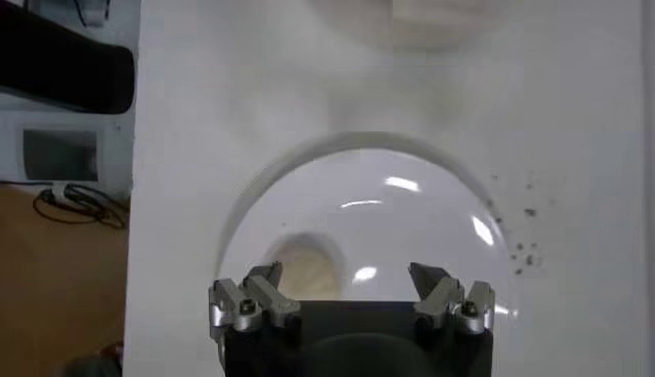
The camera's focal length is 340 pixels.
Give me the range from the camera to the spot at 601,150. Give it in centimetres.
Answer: 40.0 centimetres.
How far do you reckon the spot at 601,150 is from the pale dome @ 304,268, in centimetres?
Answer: 38.0 centimetres.
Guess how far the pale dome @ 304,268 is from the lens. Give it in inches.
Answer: 13.9 inches.
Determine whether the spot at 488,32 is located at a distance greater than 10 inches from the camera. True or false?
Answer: True.
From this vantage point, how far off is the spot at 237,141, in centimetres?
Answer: 36.0 centimetres.
